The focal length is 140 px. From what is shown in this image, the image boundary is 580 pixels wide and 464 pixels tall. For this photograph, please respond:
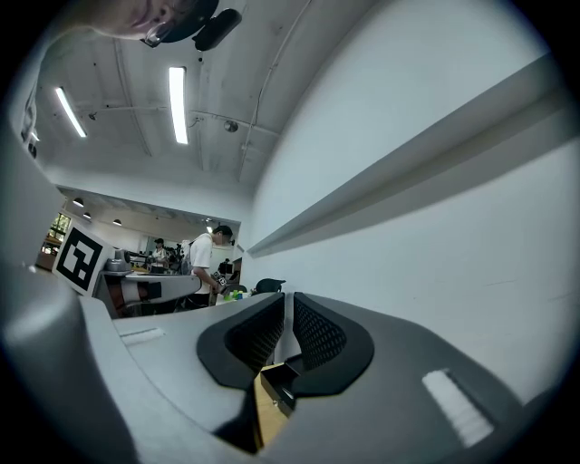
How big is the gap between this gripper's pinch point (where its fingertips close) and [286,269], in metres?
1.177

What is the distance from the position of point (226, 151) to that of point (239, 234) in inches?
66.59

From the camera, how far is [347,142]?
53.7 centimetres

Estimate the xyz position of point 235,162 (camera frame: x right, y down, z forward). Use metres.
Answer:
(-1.183, -1.385, 2.622)

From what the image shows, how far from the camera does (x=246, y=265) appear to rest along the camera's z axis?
268.1 cm

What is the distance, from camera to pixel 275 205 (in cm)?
133.4

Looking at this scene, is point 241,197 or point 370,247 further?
point 241,197

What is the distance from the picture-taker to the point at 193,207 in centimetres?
247.9

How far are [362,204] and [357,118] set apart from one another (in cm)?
40.7

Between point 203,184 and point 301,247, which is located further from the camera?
point 203,184

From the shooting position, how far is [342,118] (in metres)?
0.588

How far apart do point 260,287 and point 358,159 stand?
3.647ft

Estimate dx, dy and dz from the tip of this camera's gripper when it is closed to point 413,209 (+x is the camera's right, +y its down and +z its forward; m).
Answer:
(0.443, -0.118, 0.284)

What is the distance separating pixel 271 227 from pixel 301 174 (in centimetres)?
62.1

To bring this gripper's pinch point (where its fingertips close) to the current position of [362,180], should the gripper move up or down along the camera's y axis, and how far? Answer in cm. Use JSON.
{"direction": "up", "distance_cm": 24.3}

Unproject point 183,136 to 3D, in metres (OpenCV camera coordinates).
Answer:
(-1.527, -1.304, 1.427)

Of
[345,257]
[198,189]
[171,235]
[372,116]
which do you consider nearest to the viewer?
[372,116]

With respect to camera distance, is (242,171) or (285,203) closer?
(285,203)

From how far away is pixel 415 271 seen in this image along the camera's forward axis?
354 mm

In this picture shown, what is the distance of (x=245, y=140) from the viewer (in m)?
2.059

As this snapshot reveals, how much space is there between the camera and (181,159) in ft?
8.215

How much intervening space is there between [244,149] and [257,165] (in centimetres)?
54.5

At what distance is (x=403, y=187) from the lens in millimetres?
431

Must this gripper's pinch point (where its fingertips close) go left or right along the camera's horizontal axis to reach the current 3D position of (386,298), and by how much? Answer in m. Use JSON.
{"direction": "right", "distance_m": 0.368}

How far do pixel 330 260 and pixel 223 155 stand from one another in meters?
2.828

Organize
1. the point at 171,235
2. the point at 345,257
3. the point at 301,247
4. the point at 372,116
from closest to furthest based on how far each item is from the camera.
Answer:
1. the point at 372,116
2. the point at 345,257
3. the point at 301,247
4. the point at 171,235

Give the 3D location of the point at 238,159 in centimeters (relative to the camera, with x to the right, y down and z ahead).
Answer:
(-106.7, -141.0, 252.5)
